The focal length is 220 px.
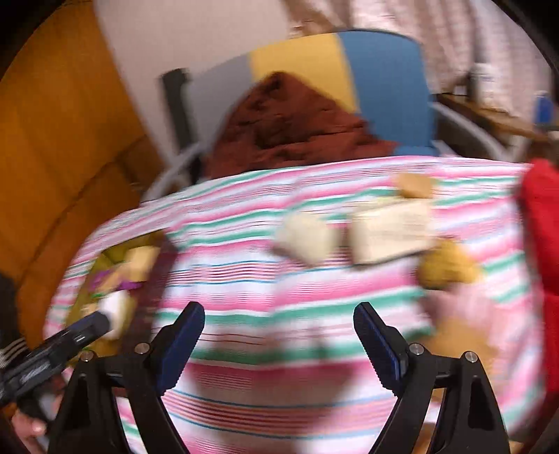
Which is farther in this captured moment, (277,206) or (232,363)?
(277,206)

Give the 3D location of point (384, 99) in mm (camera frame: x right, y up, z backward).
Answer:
(436, 595, -647)

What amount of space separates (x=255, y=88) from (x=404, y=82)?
62.2cm

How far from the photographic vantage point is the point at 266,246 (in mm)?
302

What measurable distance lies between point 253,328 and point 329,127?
0.634 m

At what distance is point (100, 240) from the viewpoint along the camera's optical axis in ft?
1.818

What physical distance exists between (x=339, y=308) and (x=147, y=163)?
1455mm

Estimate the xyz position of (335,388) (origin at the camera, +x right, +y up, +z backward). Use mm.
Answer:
(51, -126, -154)

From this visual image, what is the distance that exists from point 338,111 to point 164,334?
80.4cm

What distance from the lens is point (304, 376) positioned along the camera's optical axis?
0.556 ft

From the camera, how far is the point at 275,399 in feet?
0.528

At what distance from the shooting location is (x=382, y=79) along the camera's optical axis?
595mm

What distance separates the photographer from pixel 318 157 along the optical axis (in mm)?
567

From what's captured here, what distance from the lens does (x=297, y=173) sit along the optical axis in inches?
16.17

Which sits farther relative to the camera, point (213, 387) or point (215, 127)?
point (215, 127)

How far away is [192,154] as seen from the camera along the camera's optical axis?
35.55 inches

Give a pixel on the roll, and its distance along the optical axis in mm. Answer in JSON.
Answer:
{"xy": [305, 238], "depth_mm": 235}

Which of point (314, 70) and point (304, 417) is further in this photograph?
point (314, 70)
